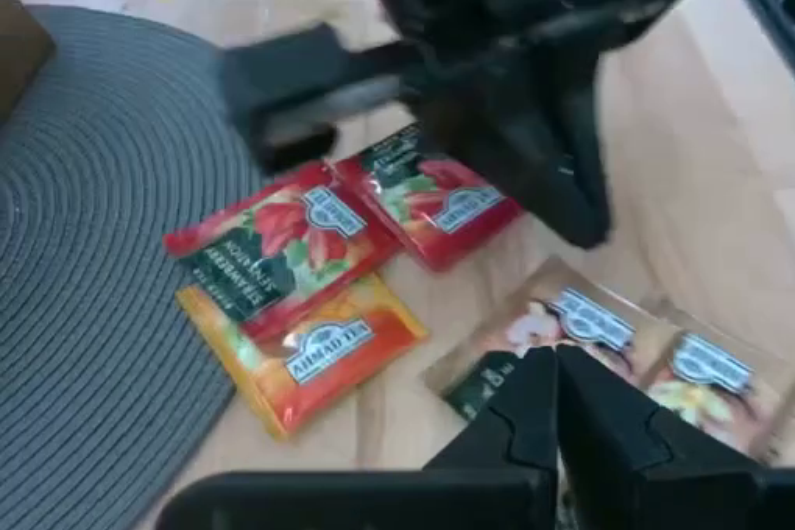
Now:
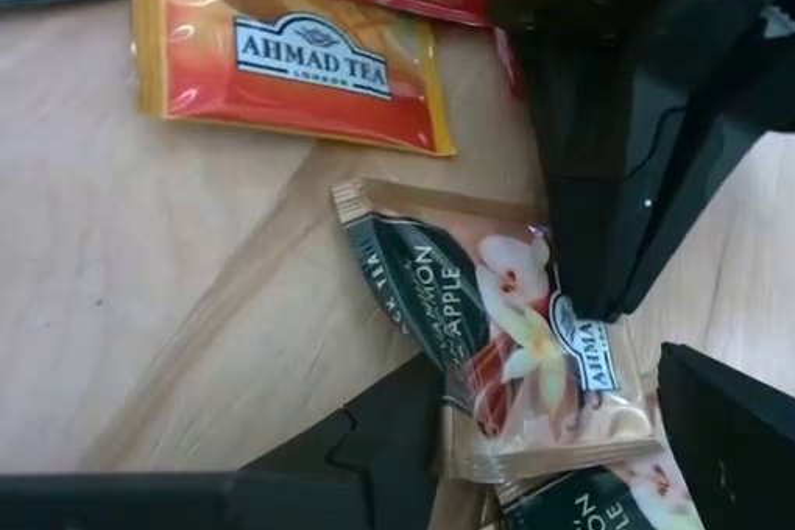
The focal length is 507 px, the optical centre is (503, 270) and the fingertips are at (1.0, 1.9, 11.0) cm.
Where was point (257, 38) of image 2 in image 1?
[297, 362]
